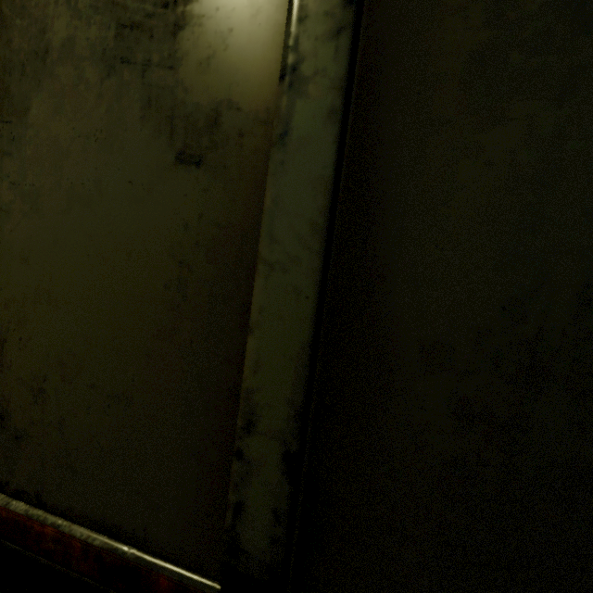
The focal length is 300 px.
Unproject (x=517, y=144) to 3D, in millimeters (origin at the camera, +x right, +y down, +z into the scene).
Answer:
(415, -286, 557)

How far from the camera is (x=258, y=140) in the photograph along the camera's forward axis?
68 cm

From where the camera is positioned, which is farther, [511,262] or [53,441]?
[53,441]

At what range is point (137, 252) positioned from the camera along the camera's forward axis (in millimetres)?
768

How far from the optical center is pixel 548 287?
1.79 ft

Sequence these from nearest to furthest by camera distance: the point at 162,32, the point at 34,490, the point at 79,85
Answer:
1. the point at 162,32
2. the point at 79,85
3. the point at 34,490

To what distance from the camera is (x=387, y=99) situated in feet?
2.01

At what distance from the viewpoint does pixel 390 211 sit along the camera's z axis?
2.01 feet

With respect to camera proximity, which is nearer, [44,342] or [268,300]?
[268,300]

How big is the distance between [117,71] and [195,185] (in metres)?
0.39

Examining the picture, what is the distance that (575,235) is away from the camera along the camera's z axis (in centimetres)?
54

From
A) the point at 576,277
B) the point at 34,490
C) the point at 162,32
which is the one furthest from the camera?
the point at 34,490

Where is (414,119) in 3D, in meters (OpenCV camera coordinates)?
(0.24, -0.36, 0.60)

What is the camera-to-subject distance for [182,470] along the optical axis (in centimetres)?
74

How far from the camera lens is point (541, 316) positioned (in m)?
0.55

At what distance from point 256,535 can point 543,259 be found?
78 cm

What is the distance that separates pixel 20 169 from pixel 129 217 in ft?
1.35

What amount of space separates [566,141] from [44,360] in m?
1.34

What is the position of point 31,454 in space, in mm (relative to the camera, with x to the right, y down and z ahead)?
(-775, 461, 865)

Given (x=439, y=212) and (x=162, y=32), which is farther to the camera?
(x=162, y=32)

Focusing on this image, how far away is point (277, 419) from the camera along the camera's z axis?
0.59m

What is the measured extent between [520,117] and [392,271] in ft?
1.20

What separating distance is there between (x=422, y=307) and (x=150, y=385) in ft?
2.24
